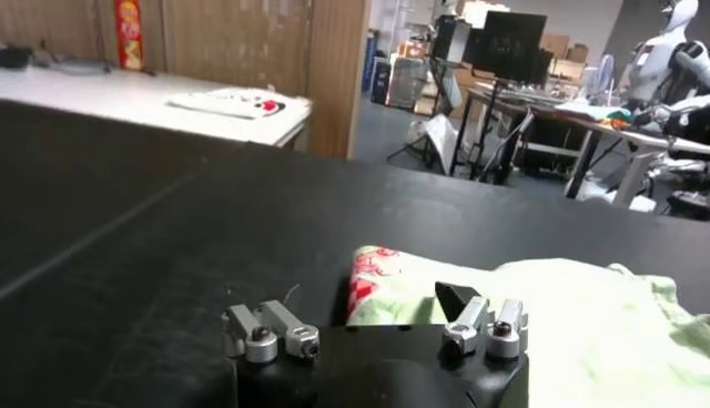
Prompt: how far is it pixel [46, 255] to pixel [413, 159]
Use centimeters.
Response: 341.9cm.

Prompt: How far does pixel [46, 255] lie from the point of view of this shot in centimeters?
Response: 27.7cm.

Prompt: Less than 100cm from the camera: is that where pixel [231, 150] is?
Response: Yes.

